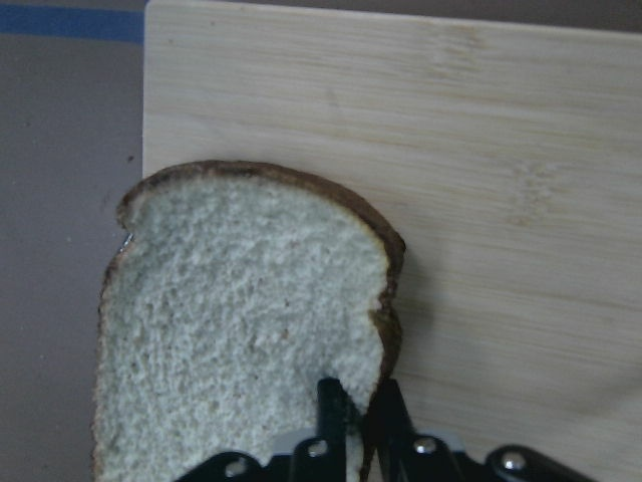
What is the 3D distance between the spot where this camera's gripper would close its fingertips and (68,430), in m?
0.138

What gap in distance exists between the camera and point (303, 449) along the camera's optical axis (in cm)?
11.3

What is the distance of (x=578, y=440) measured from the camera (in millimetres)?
148

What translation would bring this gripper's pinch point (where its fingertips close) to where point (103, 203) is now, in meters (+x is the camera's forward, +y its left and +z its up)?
(0.016, 0.094, 0.072)

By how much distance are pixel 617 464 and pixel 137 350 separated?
0.157 metres

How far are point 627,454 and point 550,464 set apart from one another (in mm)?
65

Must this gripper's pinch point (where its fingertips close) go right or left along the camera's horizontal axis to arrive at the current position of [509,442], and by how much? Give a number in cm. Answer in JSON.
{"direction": "right", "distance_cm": 4.9}

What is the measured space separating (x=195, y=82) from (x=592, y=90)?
11.4 centimetres

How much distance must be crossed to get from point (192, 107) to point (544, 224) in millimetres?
112

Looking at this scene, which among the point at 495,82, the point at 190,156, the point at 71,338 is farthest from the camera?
the point at 71,338

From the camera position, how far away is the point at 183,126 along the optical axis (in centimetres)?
14.9

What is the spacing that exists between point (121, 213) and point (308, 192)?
0.057 metres

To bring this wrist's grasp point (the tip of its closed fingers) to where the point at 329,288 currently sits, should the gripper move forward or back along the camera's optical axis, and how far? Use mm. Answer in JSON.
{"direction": "back", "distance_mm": 29}

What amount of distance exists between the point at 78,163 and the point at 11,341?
0.091 m

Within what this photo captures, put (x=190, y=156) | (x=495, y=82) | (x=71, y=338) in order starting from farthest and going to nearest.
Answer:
(x=71, y=338), (x=190, y=156), (x=495, y=82)

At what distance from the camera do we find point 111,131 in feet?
0.550

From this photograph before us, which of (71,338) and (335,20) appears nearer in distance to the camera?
(335,20)

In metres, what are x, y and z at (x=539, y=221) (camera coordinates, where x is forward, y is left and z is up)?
(0.134, -0.062, 0.006)

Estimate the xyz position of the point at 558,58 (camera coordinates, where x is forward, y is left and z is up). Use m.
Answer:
(0.124, -0.062, 0.048)

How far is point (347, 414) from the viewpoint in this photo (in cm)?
13.7

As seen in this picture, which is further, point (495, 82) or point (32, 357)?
point (32, 357)

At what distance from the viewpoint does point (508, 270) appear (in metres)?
0.139

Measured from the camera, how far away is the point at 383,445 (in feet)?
0.419

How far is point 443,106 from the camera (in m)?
0.131

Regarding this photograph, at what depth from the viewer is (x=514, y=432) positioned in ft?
0.498

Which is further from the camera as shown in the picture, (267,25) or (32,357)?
(32,357)

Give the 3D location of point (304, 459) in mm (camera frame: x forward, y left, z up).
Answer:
(109, 4, -51)
